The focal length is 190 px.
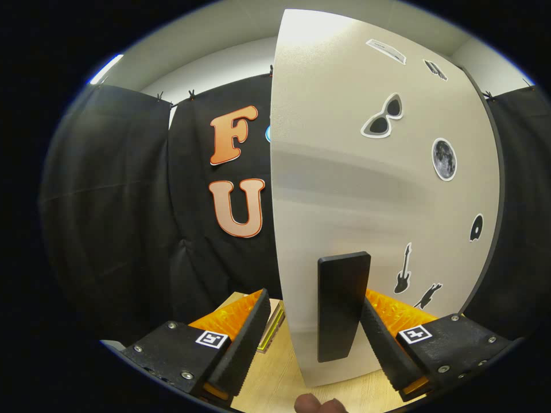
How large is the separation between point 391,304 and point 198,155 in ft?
3.048

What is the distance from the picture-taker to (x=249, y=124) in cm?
72.1

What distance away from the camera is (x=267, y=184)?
0.697m

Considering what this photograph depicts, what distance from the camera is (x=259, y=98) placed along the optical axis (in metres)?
0.712

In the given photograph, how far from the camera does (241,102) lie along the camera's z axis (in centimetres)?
74.1

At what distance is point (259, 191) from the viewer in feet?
2.327

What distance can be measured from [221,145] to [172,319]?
1017 millimetres

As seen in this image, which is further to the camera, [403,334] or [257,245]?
[257,245]

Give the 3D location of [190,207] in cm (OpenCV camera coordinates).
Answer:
(-41.3, 0.4, 84.2)

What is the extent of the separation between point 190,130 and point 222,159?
32.8 centimetres

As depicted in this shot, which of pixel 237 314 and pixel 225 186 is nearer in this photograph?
pixel 237 314

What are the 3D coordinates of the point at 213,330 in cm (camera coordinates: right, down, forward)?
(-4.0, 7.8, 8.1)

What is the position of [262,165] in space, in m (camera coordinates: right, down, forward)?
(-0.053, -0.179, 0.707)

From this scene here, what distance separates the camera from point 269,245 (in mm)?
732

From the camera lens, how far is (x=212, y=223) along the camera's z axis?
819 mm

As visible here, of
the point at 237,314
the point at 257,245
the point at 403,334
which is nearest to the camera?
the point at 403,334

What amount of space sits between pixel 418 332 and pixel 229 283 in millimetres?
944

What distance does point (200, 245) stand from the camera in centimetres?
84.9

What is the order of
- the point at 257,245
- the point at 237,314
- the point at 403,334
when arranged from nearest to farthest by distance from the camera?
the point at 403,334 → the point at 237,314 → the point at 257,245

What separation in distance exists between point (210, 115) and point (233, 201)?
0.527 metres

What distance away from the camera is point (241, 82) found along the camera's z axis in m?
0.748

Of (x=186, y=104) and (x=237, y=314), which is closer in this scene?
(x=237, y=314)

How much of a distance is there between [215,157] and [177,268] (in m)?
0.630
